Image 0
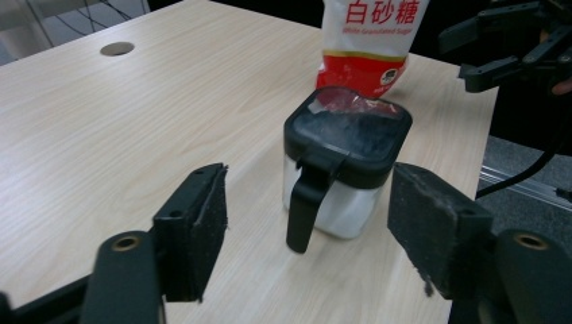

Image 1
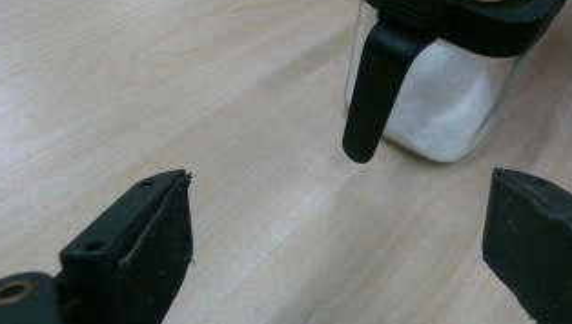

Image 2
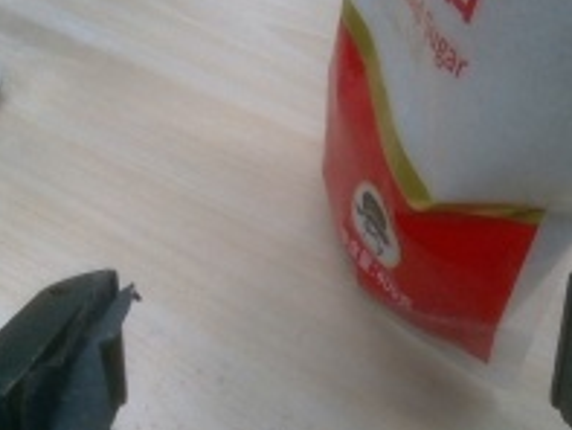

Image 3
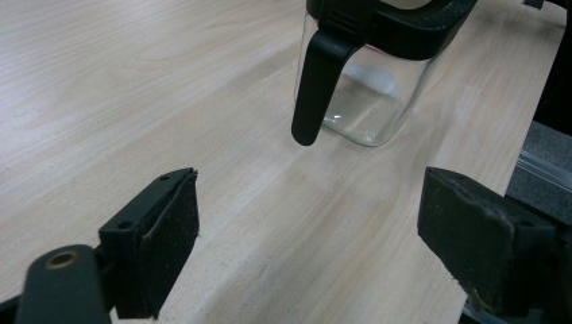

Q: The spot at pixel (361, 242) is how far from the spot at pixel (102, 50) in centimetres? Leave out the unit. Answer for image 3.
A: 23.3
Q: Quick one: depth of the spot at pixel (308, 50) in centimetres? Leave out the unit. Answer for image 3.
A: 13.0
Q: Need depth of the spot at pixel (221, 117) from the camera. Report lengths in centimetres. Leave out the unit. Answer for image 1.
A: 21.4
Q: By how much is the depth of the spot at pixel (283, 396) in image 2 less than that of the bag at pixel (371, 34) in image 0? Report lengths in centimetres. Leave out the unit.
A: 13.3
